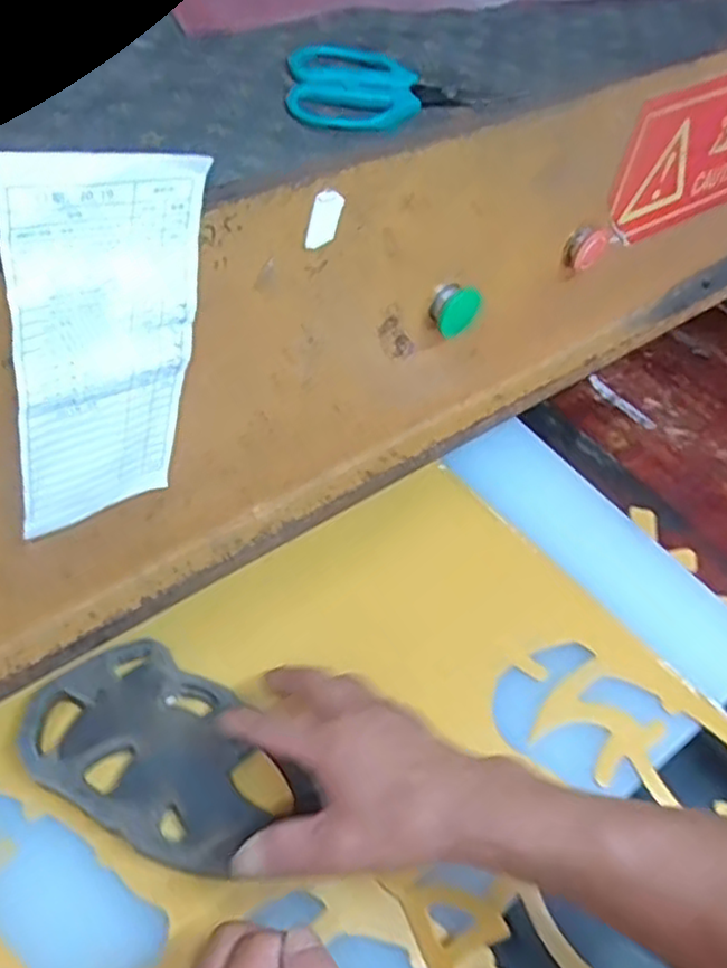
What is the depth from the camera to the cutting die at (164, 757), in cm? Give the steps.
Edge pixels: (50, 680), (265, 826)
Actual size parallel to the image plane ≈ 16.9 cm
Apparent size = √((265 - 50)² + (826 - 680)²) = 260 px
Focal length ≈ 770 px
Distance from the camera = focal length · actual size / apparent size = 770 · 16.9 / 260 = 50.0 cm
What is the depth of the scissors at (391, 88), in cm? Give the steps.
Edge pixels: (285, 97), (473, 103)
Actual size parallel to the image plane ≈ 12.3 cm
Apparent size = √((473 - 285)² + (103 - 97)²) = 188 px
Distance from the camera = focal length · actual size / apparent size = 770 · 12.3 / 188 = 50.4 cm
